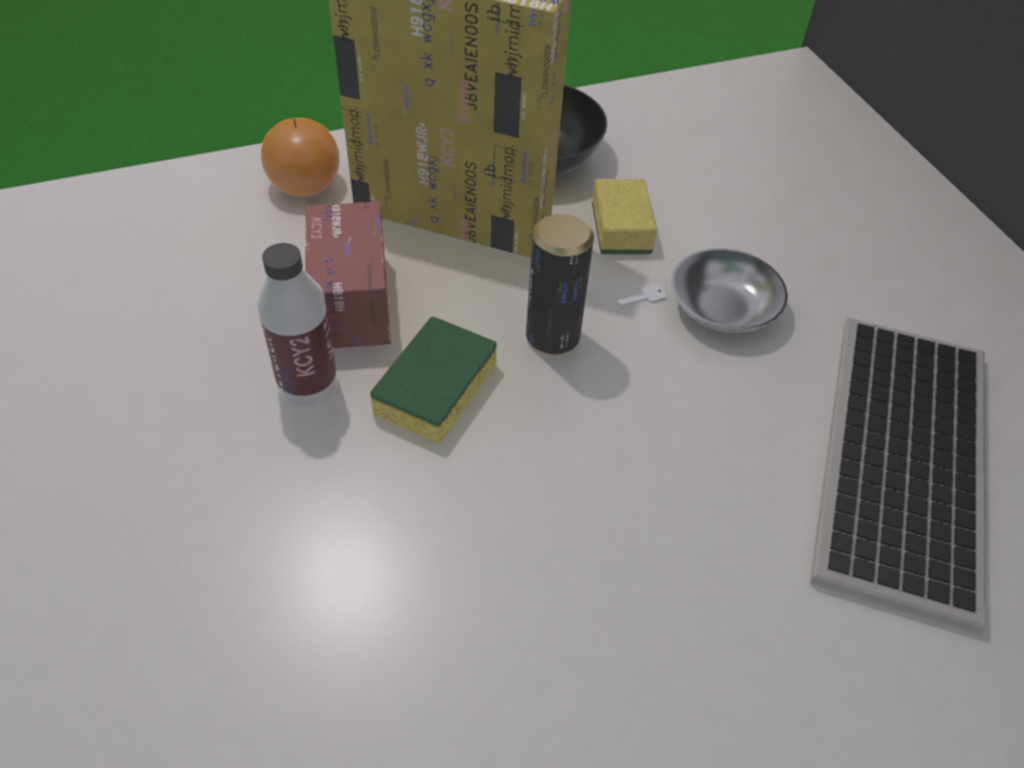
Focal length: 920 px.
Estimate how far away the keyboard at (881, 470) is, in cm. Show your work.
True size ≈ 13.2 cm
Endpoints: (826, 463), (984, 485)
Size in the image = √((984 - 826)² + (485 - 463)²) = 160 px
Depth = focal length × true size / size in the image = 920 × 13.2 / 160 = 75.9 cm
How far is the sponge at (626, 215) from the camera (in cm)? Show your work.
True size ≈ 6.2 cm
Endpoints: (594, 217), (653, 215)
Size in the image = √((653 - 594)² + (217 - 215)²) = 59 px
Depth = focal length × true size / size in the image = 920 × 6.2 / 59 = 96.7 cm
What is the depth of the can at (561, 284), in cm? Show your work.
True size ≈ 5.2 cm
Endpoints: (529, 282), (587, 286)
Size in the image = √((587 - 529)² + (286 - 282)²) = 58 px
Depth = focal length × true size / size in the image = 920 × 5.2 / 58 = 82.5 cm
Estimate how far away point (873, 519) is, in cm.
74.8
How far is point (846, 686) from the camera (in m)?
0.675
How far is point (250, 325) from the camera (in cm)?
88.4
